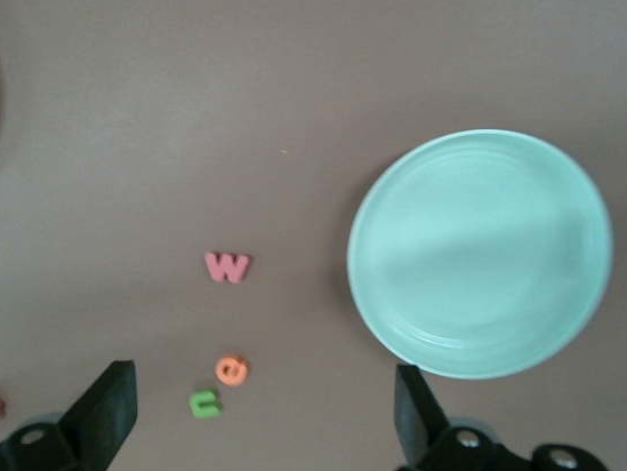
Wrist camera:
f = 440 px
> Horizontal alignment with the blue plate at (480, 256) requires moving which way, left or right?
My answer: right.
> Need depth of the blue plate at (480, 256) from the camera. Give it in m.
About 0.356 metres from the camera.
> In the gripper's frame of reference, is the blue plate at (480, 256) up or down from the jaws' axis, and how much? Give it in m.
0.002 metres up in the tool frame.
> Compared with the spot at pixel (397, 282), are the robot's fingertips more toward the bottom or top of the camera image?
The robot's fingertips are nearer the bottom of the camera image than the spot at pixel (397, 282).
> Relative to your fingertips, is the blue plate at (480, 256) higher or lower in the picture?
In the picture, the blue plate at (480, 256) appears higher than the fingertips.
